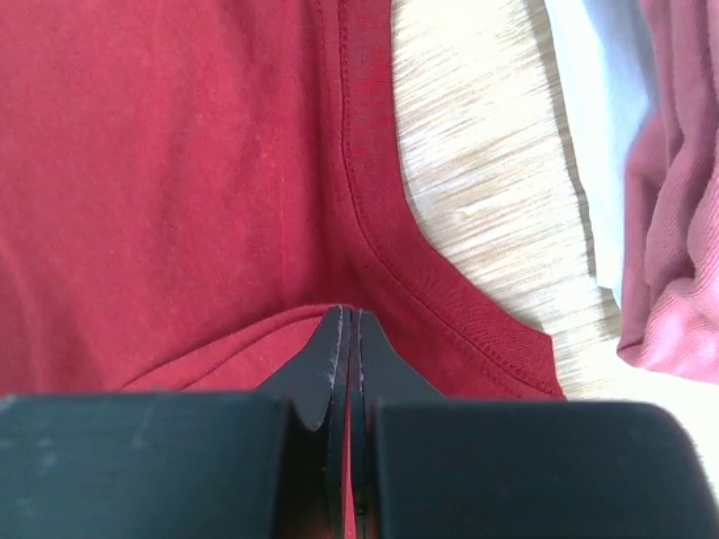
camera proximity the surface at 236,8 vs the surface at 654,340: The surface at 654,340.
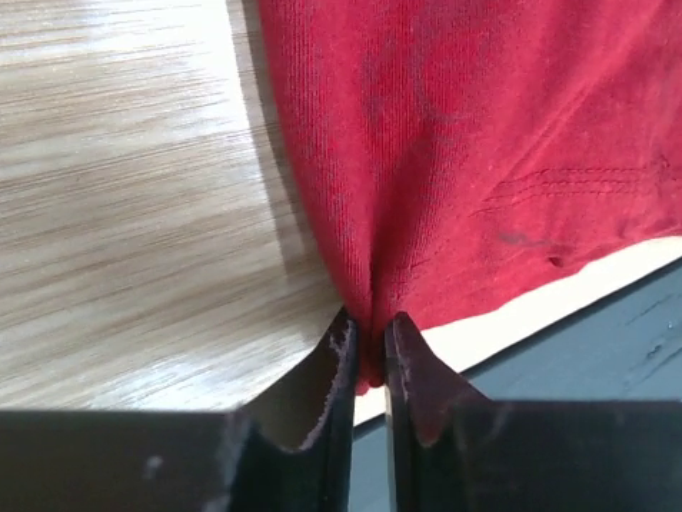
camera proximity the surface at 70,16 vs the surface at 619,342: The surface at 70,16.
